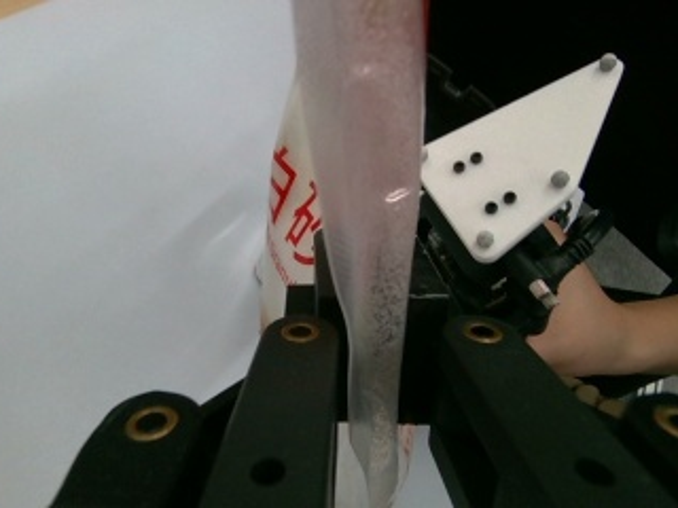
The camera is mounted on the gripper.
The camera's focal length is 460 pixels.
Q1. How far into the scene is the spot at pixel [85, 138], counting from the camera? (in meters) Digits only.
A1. 0.331

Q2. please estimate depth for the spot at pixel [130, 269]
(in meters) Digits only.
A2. 0.302

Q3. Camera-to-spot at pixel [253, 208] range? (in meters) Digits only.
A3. 0.361

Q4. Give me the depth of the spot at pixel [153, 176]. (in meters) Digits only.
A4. 0.339

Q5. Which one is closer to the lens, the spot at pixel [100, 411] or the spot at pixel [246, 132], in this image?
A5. spot at pixel [100, 411]

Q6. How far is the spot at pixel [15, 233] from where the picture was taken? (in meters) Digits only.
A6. 0.282

